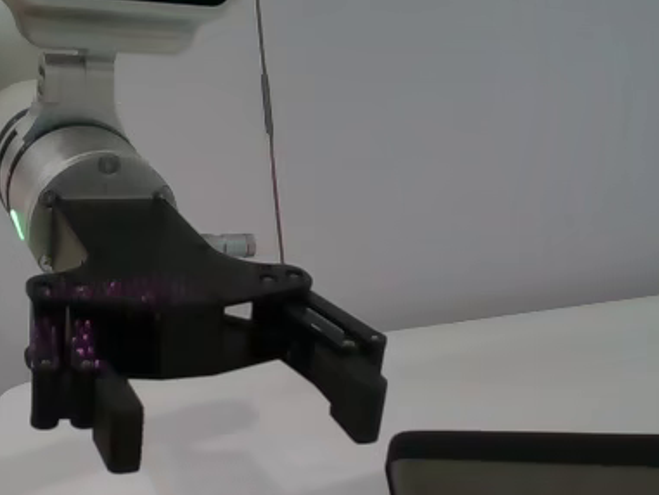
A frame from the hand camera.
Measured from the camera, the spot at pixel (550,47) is 78 cm away.
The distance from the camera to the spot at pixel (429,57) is 77 cm.
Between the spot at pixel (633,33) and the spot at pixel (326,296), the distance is 29 cm.
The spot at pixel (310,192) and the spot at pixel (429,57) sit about 13 cm from each other.
